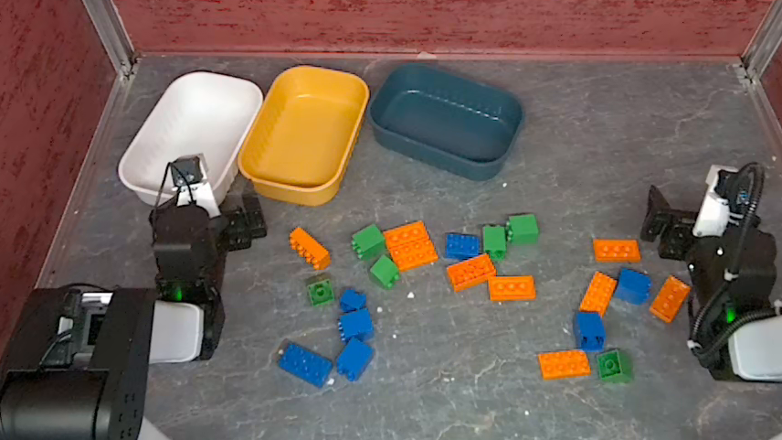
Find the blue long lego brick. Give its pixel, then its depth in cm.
(299, 361), 86.8 cm
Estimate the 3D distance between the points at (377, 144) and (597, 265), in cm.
39.5
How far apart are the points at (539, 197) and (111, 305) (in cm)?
69.6
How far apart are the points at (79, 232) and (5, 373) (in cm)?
60.7
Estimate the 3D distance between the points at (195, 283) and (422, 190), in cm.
41.9
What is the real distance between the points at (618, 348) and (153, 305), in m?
0.63
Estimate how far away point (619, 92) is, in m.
1.20
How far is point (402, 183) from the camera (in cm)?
106.9
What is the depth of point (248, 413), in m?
0.84
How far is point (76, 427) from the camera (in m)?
0.45
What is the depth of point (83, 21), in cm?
115.6
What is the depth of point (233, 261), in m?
0.98
